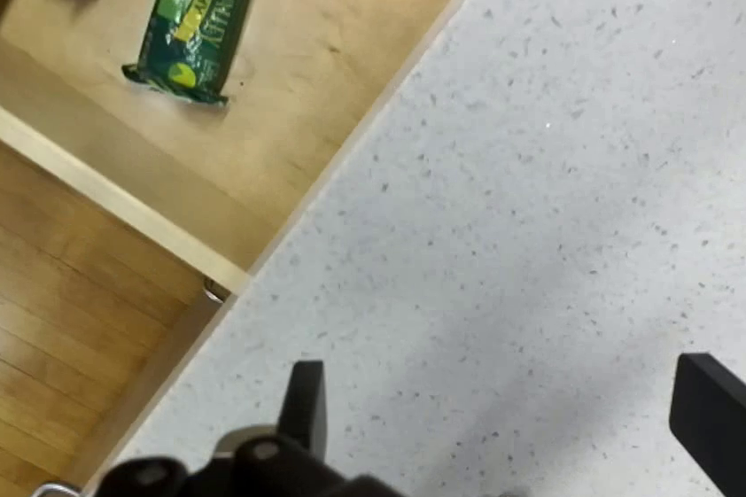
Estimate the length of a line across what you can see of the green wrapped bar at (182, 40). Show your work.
Physical size ≈ 4.5 cm
Edge pixels: (145, 32), (235, 53)
Size in pixels = √((235 − 145)² + (53 − 32)²) = 92 px
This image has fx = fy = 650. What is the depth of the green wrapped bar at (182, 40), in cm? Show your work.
Depth = focal length × physical size ÷ size in pixels = 650 × 4.5 ÷ 92 = 31.8 cm
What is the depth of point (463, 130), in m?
0.225
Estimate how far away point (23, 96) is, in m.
0.299
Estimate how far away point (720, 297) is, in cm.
25.5
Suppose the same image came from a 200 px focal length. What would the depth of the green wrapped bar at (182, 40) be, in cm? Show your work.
Depth = focal length × physical size ÷ size in pixels = 200 × 4.5 ÷ 92 = 9.8 cm
